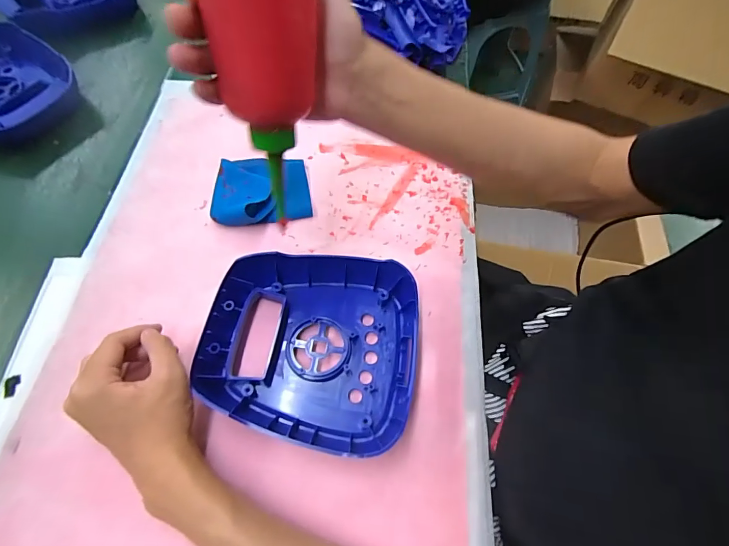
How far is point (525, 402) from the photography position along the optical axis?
0.374 meters

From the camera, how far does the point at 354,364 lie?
1.190ft

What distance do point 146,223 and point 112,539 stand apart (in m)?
0.286

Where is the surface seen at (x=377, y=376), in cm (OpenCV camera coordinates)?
(1.1, 9.1, 35.8)

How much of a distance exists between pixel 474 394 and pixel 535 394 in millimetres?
58

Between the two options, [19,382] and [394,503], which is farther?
[19,382]

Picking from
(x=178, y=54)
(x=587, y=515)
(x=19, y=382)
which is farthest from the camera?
(x=19, y=382)

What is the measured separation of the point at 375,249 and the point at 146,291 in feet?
0.760

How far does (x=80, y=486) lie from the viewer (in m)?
0.318

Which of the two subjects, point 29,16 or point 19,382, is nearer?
point 19,382

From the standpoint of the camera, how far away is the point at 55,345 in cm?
36.3

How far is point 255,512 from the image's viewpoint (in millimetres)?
284

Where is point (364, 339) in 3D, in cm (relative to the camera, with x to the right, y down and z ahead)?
(0.0, 6.1, 37.3)

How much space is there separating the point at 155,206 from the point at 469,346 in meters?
0.362

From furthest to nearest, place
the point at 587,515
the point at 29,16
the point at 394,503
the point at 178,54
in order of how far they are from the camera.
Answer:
the point at 29,16
the point at 394,503
the point at 587,515
the point at 178,54

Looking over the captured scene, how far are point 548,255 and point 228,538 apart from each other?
39.35 inches

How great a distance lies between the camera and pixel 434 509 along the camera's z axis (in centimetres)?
31.6

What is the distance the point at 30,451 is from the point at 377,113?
1.250ft

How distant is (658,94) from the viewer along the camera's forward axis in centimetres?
109.1

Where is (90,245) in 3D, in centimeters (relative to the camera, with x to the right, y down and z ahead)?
(-28.0, -2.9, 41.1)

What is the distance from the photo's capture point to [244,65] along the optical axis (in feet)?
0.705

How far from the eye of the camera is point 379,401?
1.137 feet
